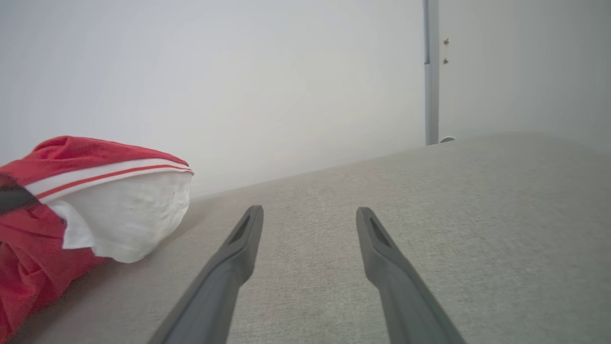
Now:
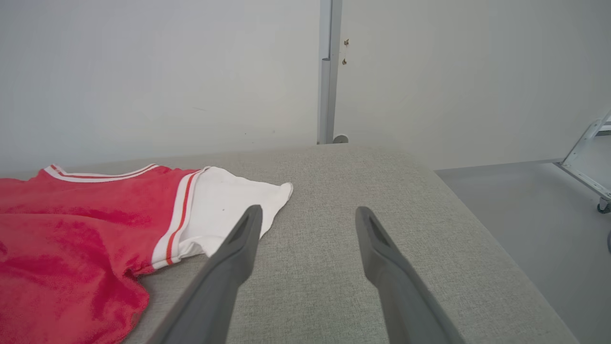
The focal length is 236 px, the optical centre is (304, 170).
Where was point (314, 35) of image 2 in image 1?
[414, 40]
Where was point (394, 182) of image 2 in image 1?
[560, 162]
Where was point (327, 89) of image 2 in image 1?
[430, 91]
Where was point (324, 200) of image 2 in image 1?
[485, 188]
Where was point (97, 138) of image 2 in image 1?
[226, 169]
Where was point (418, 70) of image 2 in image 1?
[531, 53]
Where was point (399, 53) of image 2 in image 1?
[506, 40]
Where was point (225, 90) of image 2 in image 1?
[332, 109]
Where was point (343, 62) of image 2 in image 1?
[445, 61]
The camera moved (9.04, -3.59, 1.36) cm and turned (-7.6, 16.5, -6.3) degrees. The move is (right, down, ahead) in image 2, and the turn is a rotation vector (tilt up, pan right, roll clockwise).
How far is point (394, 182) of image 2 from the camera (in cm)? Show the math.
Match in image 1: (560, 162)
Lens distortion: too large to triangulate
Depth by eye: about 31.5 cm
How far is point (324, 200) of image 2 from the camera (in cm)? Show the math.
Match in image 1: (485, 188)
Lens distortion: small
Corrected for the turn = (485, 188) rotated by (7.6, -16.5, 6.3) degrees = (393, 170)
Parallax in x = 393 - 324 = 69 px
Pixels from centre = 393 - 304 = 89 px
Depth = (focal length * move right - pixels from centre * move ahead) / parallax = (236 * 9.04 - 89 * 1.36) / 69 = (2133.44 - 121.04) / 69 = 2012.4 / 69 = 29.2 cm
